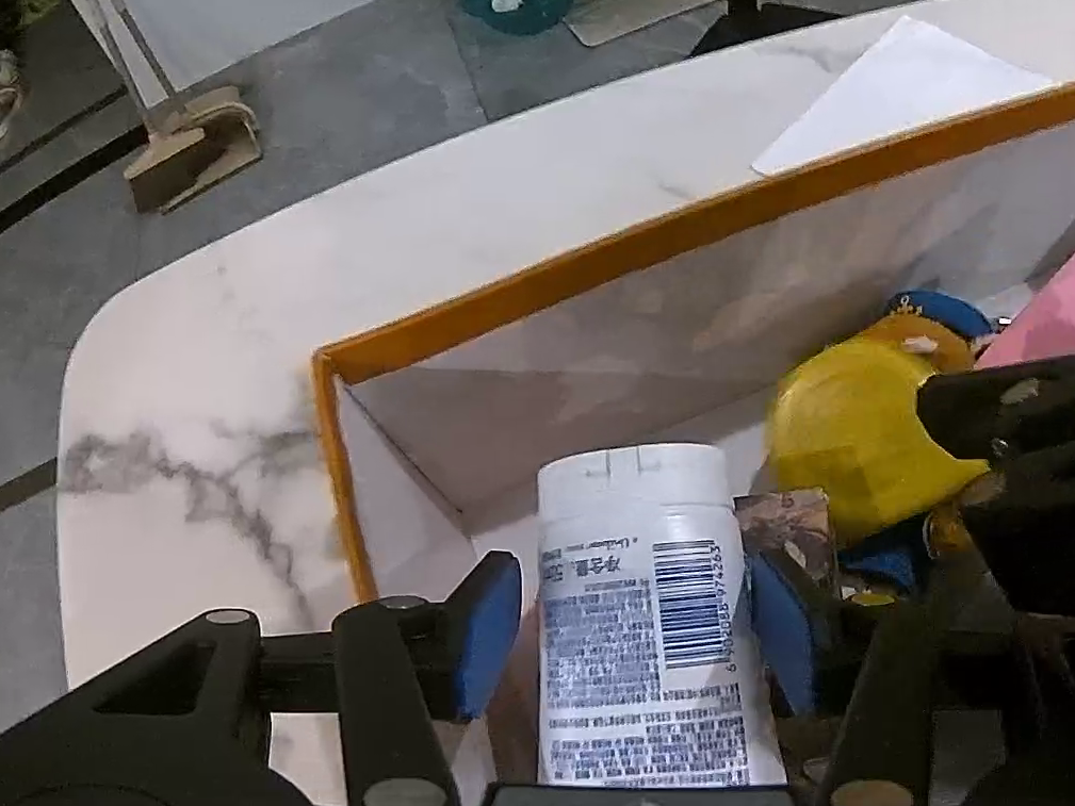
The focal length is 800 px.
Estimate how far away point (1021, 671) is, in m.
0.083
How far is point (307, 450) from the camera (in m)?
0.279
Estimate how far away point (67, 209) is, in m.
1.382
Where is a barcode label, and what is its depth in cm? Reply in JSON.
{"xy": [685, 566], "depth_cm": 14.3}
